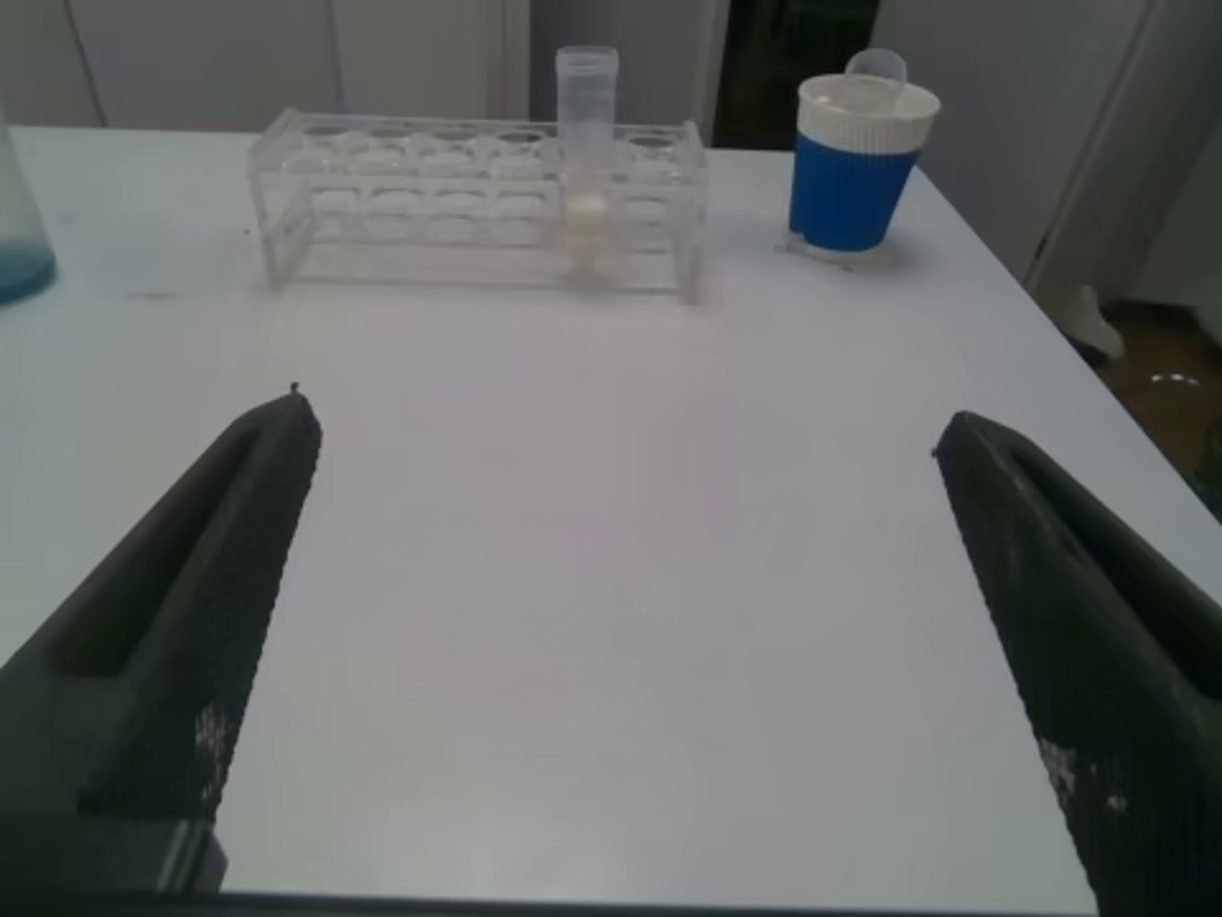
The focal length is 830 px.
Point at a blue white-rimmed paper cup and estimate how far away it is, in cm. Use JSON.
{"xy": [856, 149], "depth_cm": 45.4}
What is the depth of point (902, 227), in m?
0.537
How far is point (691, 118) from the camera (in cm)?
115.9
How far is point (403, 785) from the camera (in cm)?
24.0
